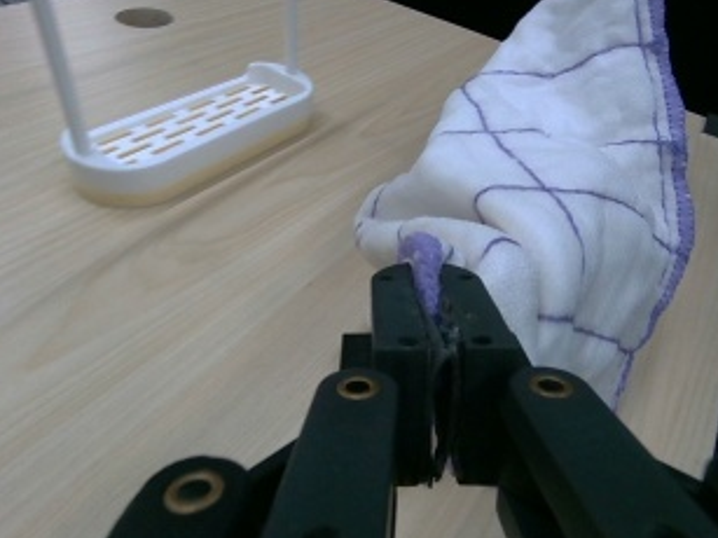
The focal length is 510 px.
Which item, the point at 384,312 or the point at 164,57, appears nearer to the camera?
the point at 384,312

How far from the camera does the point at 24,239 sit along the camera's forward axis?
25.2 cm

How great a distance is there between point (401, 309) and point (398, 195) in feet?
0.314

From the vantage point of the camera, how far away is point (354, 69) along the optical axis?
0.437 metres

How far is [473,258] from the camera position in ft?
0.450

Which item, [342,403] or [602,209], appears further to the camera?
[602,209]

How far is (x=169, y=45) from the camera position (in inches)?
16.87

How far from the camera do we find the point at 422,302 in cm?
9.7

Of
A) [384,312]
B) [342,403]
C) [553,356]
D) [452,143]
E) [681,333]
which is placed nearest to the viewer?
[342,403]

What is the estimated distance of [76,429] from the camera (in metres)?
0.187

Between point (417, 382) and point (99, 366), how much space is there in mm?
172

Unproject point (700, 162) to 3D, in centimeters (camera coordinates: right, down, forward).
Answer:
(27.3, -8.5, 39.1)

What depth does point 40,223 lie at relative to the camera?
0.262 metres

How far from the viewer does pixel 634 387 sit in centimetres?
22.8

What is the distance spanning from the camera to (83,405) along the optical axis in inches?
7.64

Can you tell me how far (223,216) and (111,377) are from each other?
10.7 cm

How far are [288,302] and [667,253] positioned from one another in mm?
159

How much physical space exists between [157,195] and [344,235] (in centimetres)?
10.3

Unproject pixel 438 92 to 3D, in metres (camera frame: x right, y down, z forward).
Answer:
(0.067, -0.149, 0.424)

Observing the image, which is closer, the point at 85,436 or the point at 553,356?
the point at 553,356

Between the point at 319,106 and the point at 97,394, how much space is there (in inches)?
10.25

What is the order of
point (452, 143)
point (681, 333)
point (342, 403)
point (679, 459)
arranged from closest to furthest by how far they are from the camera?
1. point (342, 403)
2. point (452, 143)
3. point (679, 459)
4. point (681, 333)

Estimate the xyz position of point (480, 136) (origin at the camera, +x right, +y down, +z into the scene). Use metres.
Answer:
(0.045, -0.049, 0.185)
